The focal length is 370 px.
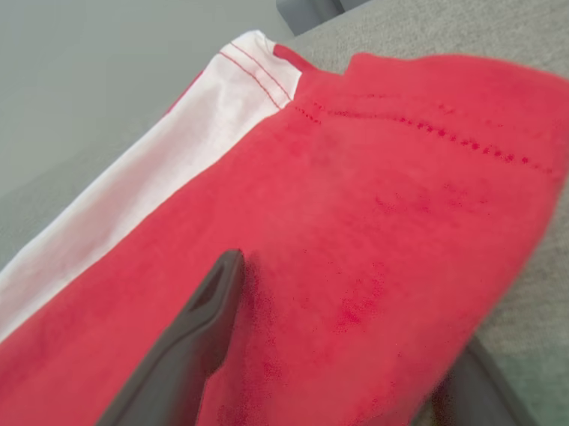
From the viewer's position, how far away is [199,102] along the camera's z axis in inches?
6.68

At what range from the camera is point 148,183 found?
0.548 feet

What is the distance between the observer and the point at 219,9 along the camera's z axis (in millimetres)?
484

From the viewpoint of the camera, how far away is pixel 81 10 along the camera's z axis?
1.611ft

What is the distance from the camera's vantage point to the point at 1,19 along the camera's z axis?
0.504 meters

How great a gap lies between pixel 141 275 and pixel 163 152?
5.8cm

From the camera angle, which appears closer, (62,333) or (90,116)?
(62,333)

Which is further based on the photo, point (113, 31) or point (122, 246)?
point (113, 31)

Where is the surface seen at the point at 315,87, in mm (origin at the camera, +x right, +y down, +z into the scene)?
(12, -49, 146)

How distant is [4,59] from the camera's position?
1.833 ft

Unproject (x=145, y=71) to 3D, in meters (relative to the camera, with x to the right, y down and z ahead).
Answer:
(-0.207, -0.212, 0.574)

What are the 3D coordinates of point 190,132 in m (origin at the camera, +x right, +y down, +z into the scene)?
(-0.042, -0.036, 0.169)

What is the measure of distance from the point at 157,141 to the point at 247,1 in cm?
38.3

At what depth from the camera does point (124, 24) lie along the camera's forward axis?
50.7cm

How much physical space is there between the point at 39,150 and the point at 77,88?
8.12 inches

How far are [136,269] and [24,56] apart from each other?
576mm

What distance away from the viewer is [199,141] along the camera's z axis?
16.6 centimetres

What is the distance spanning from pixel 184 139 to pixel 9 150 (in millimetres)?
741

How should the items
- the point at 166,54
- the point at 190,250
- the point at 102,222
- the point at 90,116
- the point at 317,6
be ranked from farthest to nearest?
the point at 90,116 > the point at 166,54 > the point at 317,6 > the point at 102,222 > the point at 190,250

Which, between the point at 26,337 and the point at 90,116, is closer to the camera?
the point at 26,337

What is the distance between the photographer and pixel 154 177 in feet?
0.550

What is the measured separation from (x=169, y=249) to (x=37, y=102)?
0.642 meters

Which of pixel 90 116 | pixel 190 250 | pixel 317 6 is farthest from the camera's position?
pixel 90 116
